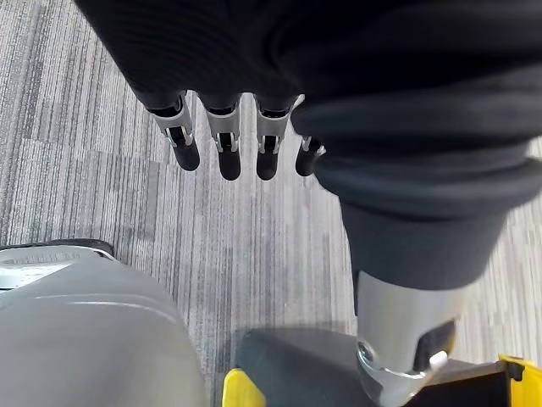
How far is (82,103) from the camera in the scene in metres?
0.53

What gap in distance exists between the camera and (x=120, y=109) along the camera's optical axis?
553 mm

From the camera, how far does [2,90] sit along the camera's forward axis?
472 millimetres

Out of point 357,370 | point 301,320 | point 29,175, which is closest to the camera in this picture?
point 357,370

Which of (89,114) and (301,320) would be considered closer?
(89,114)

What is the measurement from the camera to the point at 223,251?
598mm

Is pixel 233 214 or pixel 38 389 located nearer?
pixel 38 389

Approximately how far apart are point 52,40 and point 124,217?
1.269ft

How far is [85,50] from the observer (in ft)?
1.77

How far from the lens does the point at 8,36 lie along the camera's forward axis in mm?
484

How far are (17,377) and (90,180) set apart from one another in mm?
506

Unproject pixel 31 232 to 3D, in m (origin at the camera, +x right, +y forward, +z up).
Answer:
(-0.445, 0.463, -0.040)

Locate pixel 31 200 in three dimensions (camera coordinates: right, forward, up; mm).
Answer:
(-452, 471, 18)

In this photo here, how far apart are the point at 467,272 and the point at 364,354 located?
0.06 metres

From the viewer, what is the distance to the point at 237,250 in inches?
24.04

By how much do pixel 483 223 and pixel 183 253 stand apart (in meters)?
0.57

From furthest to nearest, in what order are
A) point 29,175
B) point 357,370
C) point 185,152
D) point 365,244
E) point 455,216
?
point 29,175 → point 357,370 → point 185,152 → point 365,244 → point 455,216

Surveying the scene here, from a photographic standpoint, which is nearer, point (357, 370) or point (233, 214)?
point (357, 370)

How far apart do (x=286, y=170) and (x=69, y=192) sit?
1.560 feet

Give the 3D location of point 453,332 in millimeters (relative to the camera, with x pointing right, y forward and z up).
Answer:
(66, 96, -46)

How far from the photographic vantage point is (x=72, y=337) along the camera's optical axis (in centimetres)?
14.5

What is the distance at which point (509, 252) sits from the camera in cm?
115.8

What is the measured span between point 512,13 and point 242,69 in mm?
55
